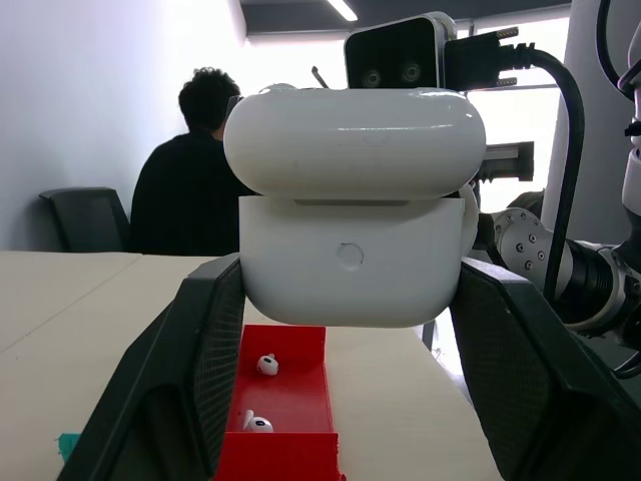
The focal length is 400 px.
the spot at <231, 265> rearward offset from the spot at <155, 334>:
24 mm
depth to the spot at <314, 306>:
88 mm
the spot at <378, 298> / the spot at <271, 385> distance:
237 mm
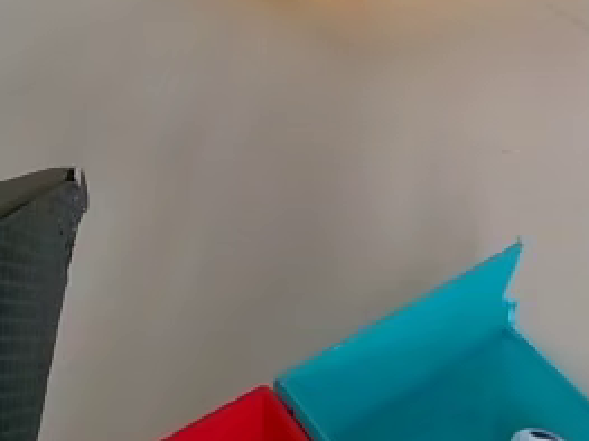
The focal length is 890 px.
the spot at <213, 220> rearward offset from the spot at <5, 401>:
186 mm
depth to the spot at <191, 285>:
247 mm
the spot at <191, 285> / the spot at <5, 401> distance:
167 mm
